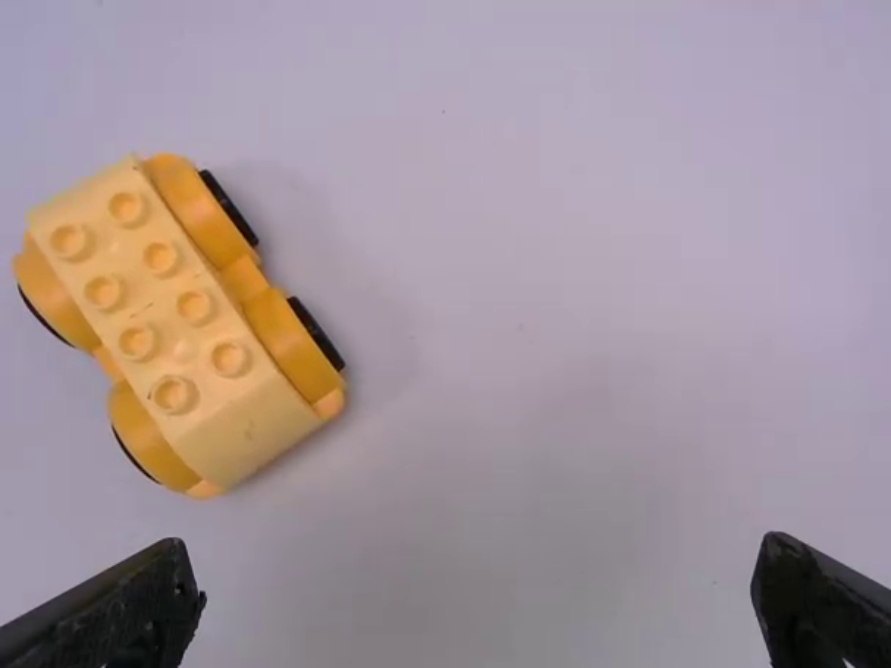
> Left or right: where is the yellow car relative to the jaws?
Left.
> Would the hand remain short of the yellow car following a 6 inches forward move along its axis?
No.
